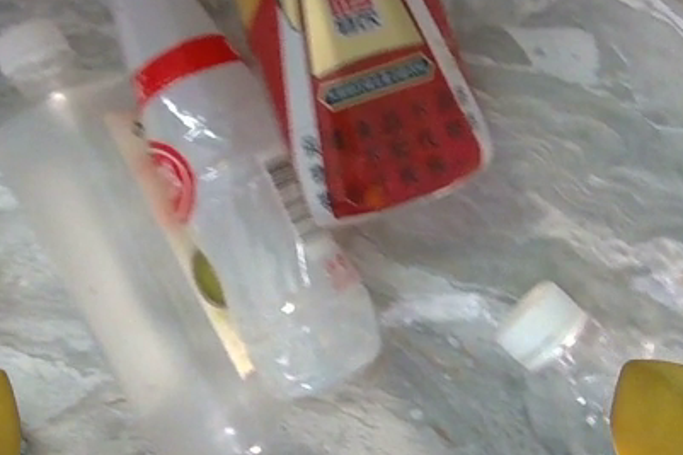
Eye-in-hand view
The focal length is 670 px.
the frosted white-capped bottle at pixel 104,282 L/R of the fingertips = left
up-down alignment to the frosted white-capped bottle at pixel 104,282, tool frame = 100 millimeters down
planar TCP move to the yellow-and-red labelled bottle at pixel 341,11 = 10 millimeters right, 21 millimeters up
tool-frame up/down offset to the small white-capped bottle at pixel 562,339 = 96 millimeters down
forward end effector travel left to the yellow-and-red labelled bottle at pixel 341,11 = 136 millimeters
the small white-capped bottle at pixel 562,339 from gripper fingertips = 179 millimeters
